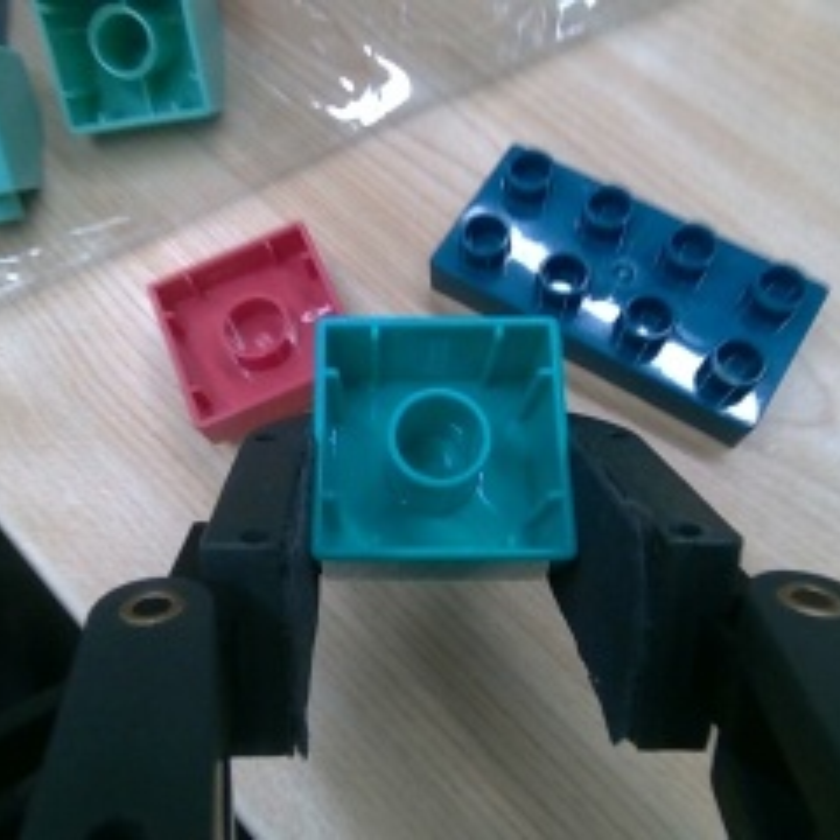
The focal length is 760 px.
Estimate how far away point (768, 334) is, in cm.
12.8
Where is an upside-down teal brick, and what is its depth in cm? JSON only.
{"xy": [439, 439], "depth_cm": 9.7}
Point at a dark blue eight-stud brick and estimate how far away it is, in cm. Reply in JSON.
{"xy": [631, 288], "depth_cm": 13.4}
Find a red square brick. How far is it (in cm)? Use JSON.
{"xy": [246, 327], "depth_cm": 14.0}
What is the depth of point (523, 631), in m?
0.126
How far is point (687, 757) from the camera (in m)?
0.117
